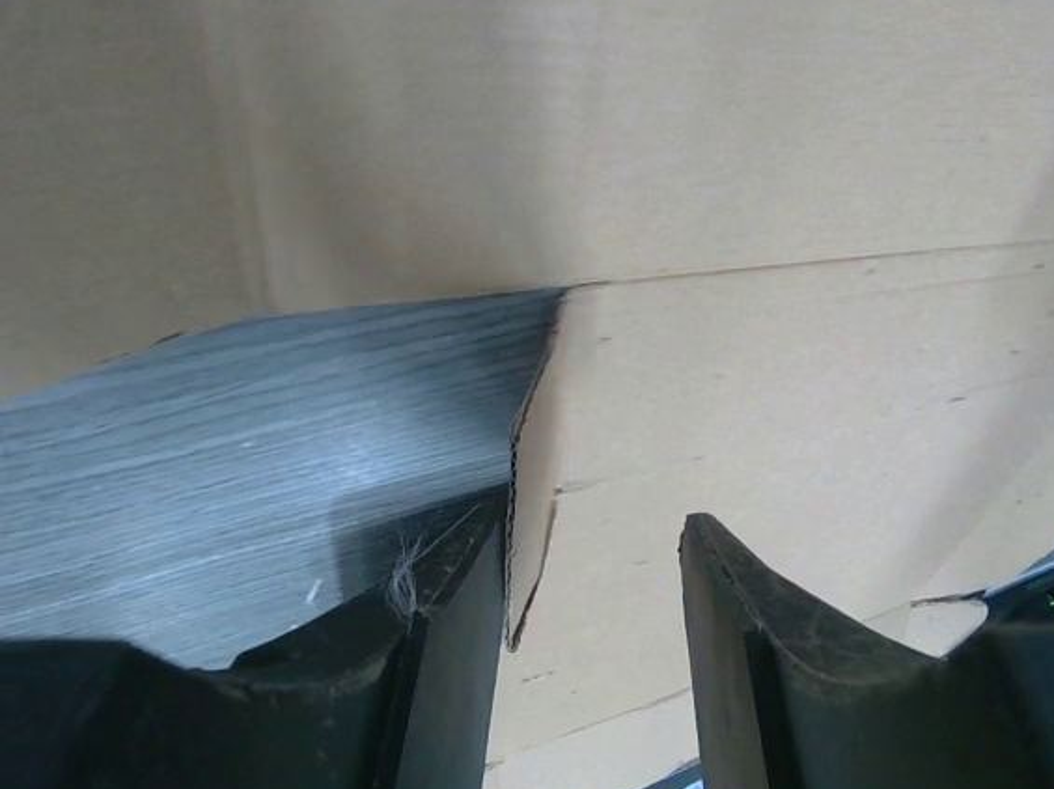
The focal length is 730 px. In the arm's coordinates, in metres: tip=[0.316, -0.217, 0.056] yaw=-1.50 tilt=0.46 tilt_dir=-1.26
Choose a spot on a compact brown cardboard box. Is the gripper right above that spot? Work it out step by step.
Compact brown cardboard box: at (860, 221)
Where the gripper would land: (512, 385)
Error right in the picture ≈ 0.096 m
Error up in the picture ≈ 0.024 m
Picture right, in the arm's axes = (cos(yaw), sin(yaw)) = (cos(-1.50), sin(-1.50)) = (0.071, -0.997)
Picture up, in the arm's axes = (-sin(yaw), cos(yaw)) = (0.997, 0.071)
Move = error right * picture right + error up * picture up = 0.096 * (0.071, -0.997) + 0.024 * (0.997, 0.071) = (0.031, -0.094) m
New position = tip + move = (0.316, -0.217) + (0.031, -0.094) = (0.347, -0.311) m
Length of the move = sqrt(0.031^2 + (-0.094)^2) = 0.099 m
Lined up (within 0.02 m)? 0.099 >= 0.02, so no
